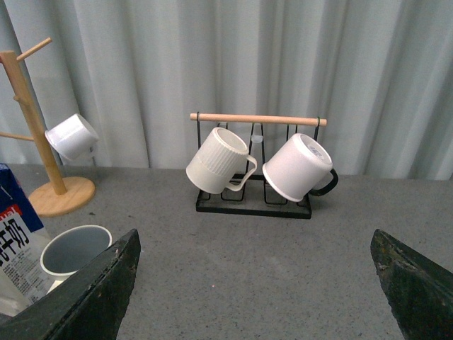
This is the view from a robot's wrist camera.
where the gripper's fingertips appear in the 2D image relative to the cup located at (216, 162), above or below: below
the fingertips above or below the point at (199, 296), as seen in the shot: above
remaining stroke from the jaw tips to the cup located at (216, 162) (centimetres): 35.0
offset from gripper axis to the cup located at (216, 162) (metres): 0.028 to the left, then 0.155 down
